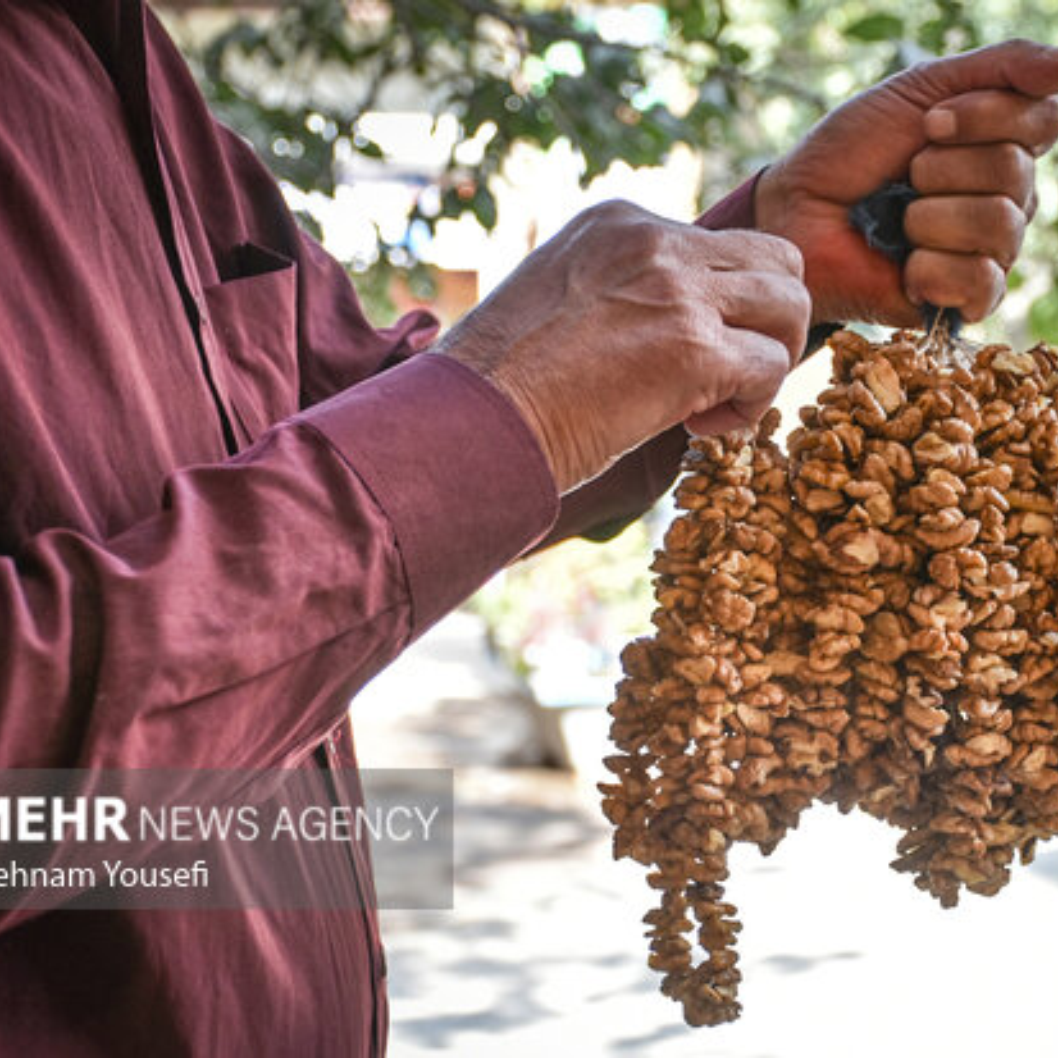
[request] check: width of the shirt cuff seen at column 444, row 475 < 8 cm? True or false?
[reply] True
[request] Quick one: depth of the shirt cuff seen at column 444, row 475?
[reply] About 84.8 cm
